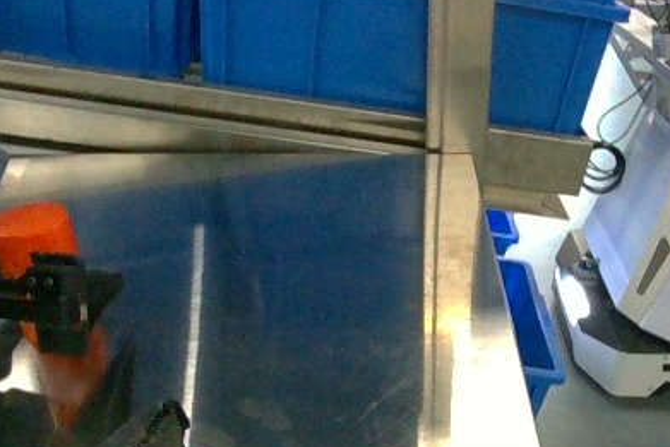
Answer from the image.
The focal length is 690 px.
The off-center distance of the capacitor seen at column 38, row 242 from the gripper centerline is 23.0 centimetres to the left.
Looking down the gripper's axis, the fingertips are behind the capacitor seen at column 38, row 242 by 29.4 centimetres.
